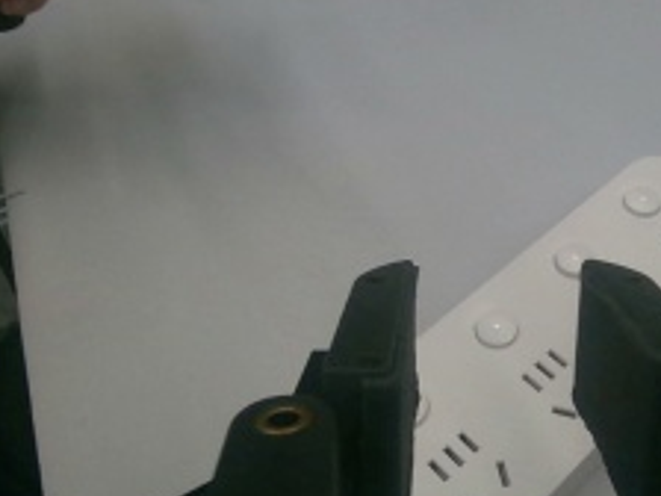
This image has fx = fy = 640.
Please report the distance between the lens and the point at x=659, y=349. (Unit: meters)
0.072

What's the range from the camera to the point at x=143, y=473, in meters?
0.238

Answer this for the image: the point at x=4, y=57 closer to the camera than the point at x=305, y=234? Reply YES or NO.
NO

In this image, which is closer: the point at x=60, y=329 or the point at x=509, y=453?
point at x=509, y=453

